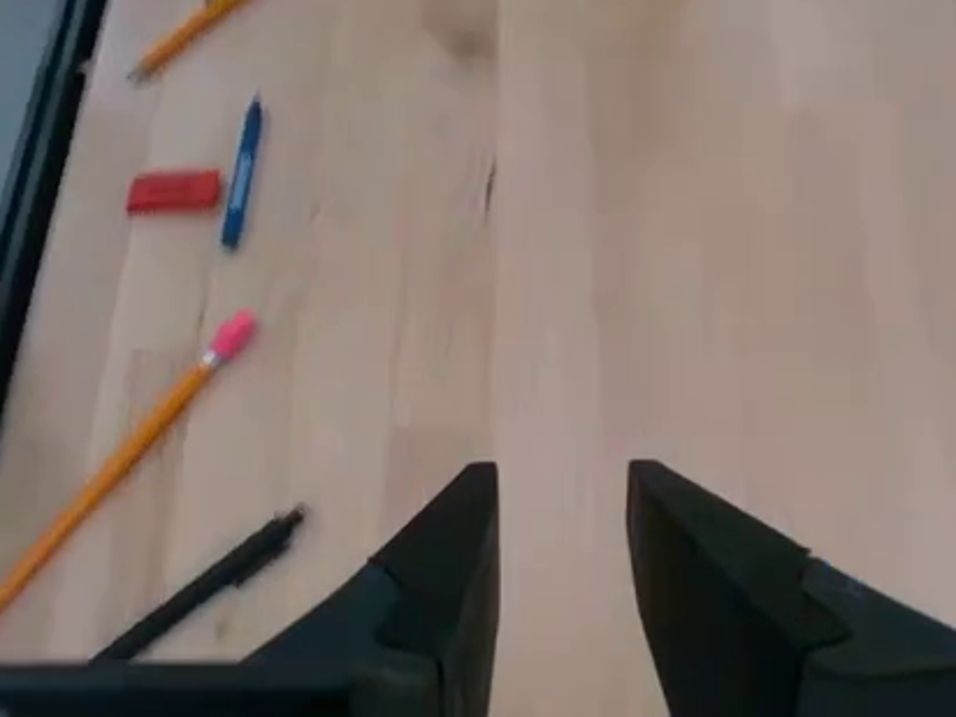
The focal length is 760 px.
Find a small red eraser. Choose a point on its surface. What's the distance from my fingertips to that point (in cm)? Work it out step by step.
Where the fingertips would meet: at (568, 496), depth: about 10.9 cm
Small red eraser: at (163, 189), depth: about 38.7 cm
Forward = object depth - fingertip depth = 38.7 - 10.9 = 27.8 cm
Right of the fingertips: about -18.2 cm
Down from the fingertips: about -11.1 cm
Distance = sqrt(forward^2 + right^2 + down^2) = sqrt(27.8^2 + (-18.2)^2 + (-11.1)^2) = 35.0 cm
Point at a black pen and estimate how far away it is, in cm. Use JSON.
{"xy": [268, 544], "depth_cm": 31.5}
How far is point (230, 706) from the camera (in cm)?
3.5
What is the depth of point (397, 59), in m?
0.41
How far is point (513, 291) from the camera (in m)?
0.35
